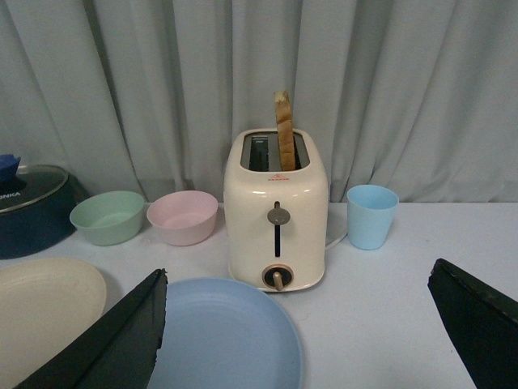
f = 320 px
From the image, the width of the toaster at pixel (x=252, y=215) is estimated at 0.123 meters.
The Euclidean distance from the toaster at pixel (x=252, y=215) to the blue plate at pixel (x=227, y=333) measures 0.143 meters.
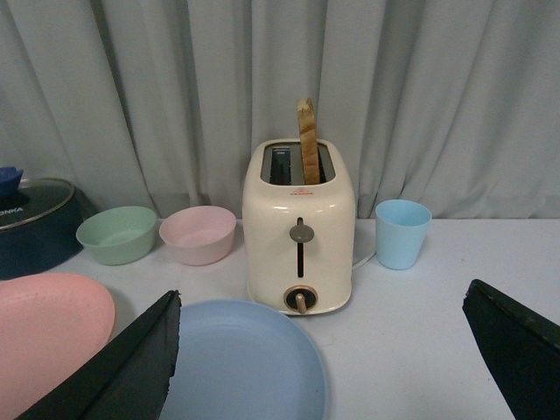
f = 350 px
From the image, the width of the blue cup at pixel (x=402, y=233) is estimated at 0.066 meters.
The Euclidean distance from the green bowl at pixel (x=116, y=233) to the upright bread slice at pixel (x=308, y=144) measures 0.376 meters.
